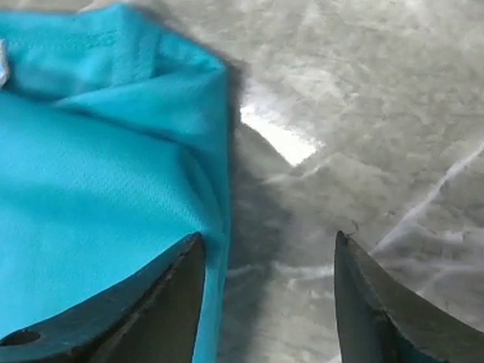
- the fabric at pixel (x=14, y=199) side relative to gripper (left/right): left
